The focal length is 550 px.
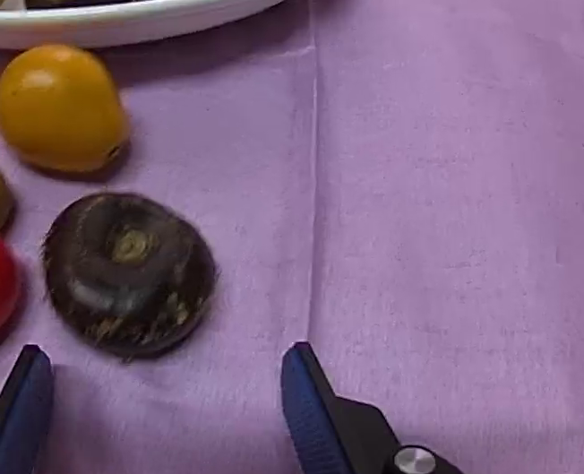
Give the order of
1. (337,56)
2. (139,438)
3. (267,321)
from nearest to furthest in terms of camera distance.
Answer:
(139,438)
(267,321)
(337,56)

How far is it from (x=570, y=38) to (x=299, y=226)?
19.0 centimetres

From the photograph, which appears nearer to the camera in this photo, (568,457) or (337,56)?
(568,457)

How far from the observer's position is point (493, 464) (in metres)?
0.125

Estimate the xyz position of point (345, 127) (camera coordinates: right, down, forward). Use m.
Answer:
(0.019, -0.036, 0.183)

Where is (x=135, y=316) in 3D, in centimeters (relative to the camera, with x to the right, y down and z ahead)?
(-3.4, 1.8, 11.9)

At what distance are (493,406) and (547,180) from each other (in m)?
0.088

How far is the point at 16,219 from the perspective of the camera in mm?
145

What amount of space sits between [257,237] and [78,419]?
0.069m

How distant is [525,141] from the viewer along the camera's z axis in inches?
7.54

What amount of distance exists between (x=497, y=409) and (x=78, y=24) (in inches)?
6.49

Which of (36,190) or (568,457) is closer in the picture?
(568,457)

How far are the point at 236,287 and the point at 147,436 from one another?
0.046 metres

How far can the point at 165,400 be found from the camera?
0.125 meters

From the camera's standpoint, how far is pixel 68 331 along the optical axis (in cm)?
12.9

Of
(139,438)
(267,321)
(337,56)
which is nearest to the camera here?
(139,438)

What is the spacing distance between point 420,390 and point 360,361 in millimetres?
18

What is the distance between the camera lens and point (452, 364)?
0.459 feet

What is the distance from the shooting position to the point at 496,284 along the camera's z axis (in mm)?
155

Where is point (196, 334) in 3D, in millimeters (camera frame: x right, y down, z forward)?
(-23, 25, 135)

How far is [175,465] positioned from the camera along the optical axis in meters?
0.116

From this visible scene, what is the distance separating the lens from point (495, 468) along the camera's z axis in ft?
0.408
